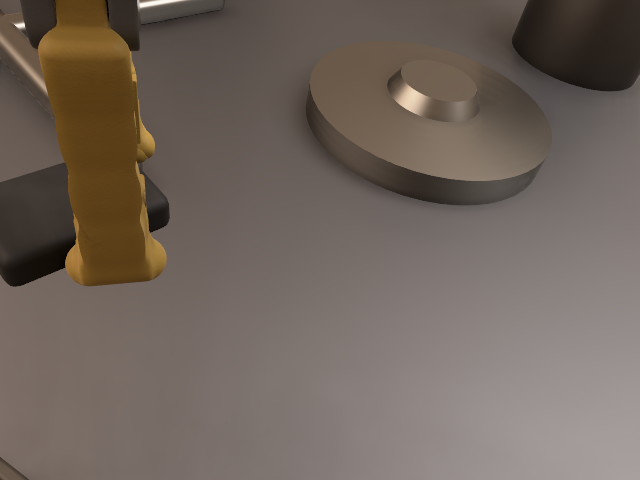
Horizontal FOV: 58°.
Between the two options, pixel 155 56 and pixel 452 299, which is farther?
pixel 155 56

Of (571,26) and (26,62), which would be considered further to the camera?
(571,26)

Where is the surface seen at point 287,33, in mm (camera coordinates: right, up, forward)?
(-41, 260, 725)

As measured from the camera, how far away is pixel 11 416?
332 millimetres

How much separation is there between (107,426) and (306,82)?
1.437ft

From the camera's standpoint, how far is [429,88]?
57.4cm

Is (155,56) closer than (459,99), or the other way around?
(459,99)

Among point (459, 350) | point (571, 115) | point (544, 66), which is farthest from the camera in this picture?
point (544, 66)

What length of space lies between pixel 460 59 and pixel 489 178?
8.86 inches

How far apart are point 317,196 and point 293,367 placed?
0.18 m

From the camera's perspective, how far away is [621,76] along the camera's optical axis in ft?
2.46

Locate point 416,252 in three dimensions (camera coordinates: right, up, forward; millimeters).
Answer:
(81, -11, 485)

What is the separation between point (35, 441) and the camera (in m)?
0.32

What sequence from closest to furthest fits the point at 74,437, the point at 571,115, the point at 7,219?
the point at 7,219 → the point at 74,437 → the point at 571,115

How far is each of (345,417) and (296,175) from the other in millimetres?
240

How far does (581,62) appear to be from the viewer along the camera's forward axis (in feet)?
2.42

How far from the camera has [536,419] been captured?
1.280 feet

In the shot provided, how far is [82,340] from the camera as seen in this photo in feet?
1.23

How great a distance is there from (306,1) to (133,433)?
651mm

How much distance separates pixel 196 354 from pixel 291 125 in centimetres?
28.5

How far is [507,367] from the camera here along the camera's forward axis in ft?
1.37

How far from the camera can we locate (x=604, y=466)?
0.37 meters

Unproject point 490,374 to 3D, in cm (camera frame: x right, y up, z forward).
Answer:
(12.2, -9.6, 41.0)
